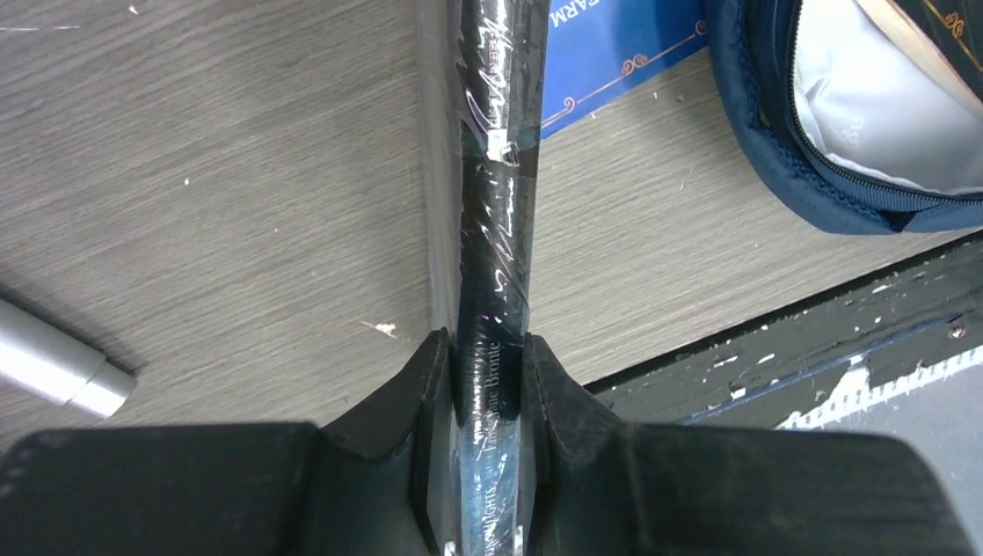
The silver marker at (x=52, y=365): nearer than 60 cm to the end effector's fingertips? Yep.
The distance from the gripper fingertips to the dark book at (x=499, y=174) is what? 6.1 cm.
